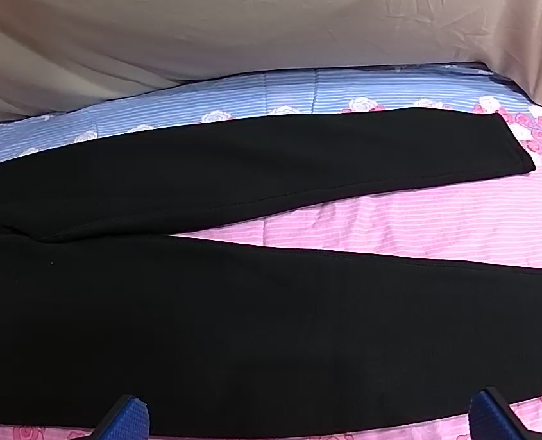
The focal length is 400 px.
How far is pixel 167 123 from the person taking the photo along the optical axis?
0.53 m

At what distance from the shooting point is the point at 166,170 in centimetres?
44.4

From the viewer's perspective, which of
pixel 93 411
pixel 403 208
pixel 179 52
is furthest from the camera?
pixel 179 52

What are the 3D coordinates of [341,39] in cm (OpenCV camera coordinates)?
(8.6, -24.0, 47.6)

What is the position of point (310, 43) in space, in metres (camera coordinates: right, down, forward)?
(0.047, -0.235, 0.485)

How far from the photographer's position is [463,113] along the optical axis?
1.569 ft

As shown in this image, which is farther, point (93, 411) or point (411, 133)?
point (411, 133)

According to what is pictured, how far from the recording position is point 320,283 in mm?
328

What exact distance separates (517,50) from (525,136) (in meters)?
0.13

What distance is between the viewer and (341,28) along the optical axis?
462mm

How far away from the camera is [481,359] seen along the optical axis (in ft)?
0.87

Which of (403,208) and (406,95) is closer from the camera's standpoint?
(403,208)

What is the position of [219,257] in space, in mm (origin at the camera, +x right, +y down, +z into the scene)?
(-46, 33, 353)

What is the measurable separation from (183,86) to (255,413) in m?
0.48

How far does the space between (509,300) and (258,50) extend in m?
0.42

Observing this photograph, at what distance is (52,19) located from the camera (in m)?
0.43

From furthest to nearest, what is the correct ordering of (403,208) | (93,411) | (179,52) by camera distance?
(179,52)
(403,208)
(93,411)

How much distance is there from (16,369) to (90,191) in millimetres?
217

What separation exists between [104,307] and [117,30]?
0.36 m

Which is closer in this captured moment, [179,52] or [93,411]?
[93,411]

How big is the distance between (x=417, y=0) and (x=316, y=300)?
386mm

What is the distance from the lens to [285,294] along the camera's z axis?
0.32 meters

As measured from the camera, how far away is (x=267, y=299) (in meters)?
0.32
